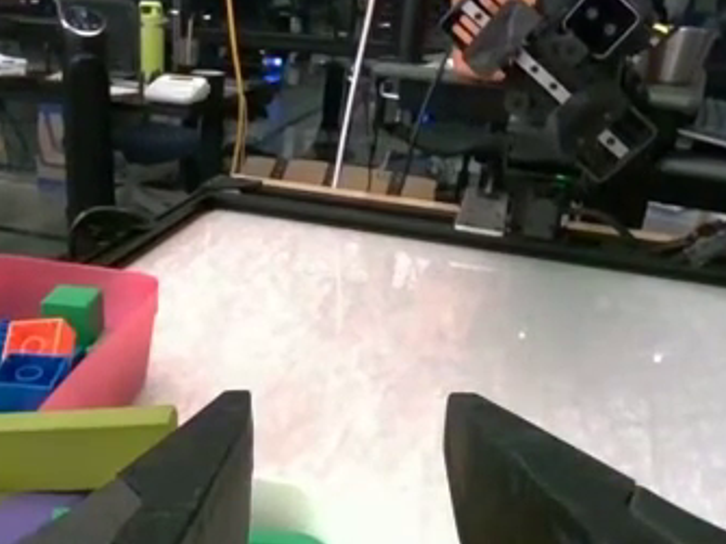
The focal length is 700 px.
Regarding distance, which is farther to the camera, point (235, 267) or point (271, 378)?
point (235, 267)

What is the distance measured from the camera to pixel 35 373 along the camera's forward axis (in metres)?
0.343

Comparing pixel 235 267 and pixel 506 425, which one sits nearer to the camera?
pixel 506 425

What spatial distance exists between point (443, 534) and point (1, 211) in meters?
3.052

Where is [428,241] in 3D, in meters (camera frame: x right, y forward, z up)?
(0.064, 0.741, 0.031)

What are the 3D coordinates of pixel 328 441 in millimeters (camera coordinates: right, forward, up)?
(-20, 383, -93)

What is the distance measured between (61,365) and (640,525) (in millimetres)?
340

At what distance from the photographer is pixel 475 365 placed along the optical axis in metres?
0.482

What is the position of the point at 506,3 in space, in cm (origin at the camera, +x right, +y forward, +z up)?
(10.2, 54.0, 19.6)

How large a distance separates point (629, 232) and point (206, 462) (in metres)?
0.764

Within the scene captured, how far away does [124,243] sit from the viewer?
0.649 meters

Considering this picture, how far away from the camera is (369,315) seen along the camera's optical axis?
1.766ft

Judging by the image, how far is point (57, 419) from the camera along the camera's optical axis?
228 mm

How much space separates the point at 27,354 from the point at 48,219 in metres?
2.767

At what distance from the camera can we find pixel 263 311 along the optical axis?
523 mm

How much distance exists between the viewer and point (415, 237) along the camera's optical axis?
2.449 feet

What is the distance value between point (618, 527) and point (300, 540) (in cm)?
17.8

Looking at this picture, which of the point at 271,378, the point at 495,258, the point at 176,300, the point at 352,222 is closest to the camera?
the point at 271,378

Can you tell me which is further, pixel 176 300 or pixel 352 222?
pixel 352 222

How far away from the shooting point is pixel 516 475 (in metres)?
0.081

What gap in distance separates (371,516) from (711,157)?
821 mm

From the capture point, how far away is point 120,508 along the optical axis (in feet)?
0.215

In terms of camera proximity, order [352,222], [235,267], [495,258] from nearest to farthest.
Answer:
[235,267], [495,258], [352,222]
